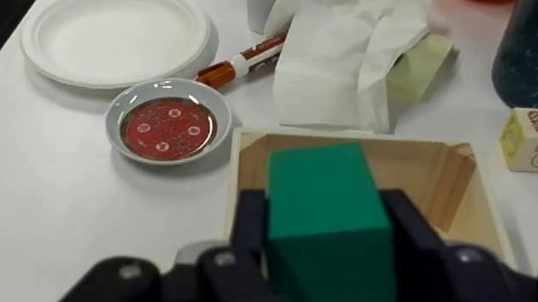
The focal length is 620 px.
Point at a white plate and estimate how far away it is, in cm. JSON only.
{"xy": [116, 33], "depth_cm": 51.3}
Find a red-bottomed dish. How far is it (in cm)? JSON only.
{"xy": [169, 128], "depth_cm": 42.6}
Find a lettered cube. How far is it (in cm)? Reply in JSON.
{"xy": [537, 140], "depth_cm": 37.8}
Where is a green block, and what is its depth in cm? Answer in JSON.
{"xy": [331, 237], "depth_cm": 14.4}
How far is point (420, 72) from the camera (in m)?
0.45
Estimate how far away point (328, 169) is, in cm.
17.4
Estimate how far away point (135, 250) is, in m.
0.36
